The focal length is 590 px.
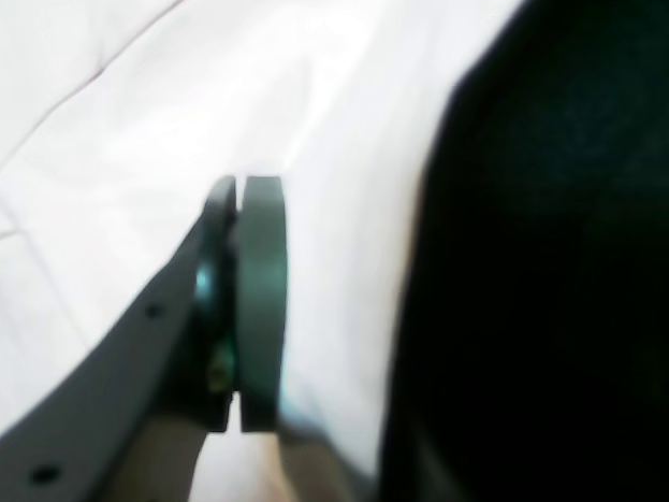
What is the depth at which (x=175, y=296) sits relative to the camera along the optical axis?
0.08 metres

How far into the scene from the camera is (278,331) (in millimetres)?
87

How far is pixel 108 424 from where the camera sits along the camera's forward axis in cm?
6.0

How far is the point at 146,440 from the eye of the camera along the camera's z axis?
63mm

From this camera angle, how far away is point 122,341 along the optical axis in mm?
75

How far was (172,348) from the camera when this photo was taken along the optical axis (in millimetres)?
74

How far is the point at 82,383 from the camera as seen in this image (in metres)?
0.07

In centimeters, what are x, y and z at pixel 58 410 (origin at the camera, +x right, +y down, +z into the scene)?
(-3.1, 1.8, 6.2)

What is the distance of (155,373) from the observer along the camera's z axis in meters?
0.07

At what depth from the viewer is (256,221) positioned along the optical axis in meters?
0.09
